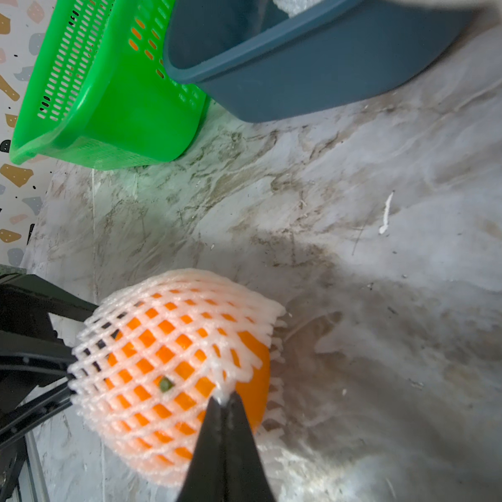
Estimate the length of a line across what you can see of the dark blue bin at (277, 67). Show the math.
Real span ≈ 13.7 cm
Opposite edges: (164, 61), (432, 61)
Span in the image = 432 − 164 = 268 px
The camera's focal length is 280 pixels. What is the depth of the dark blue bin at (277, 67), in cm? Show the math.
Distance = focal length × real span / span in the image = 280 × 13.7 / 268 = 14.3 cm
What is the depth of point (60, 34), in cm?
34.1
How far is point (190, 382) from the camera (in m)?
0.102
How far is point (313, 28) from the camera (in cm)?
11.1
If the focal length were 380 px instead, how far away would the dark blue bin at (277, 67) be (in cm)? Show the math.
Distance = focal length × real span / span in the image = 380 × 13.7 / 268 = 19.4 cm
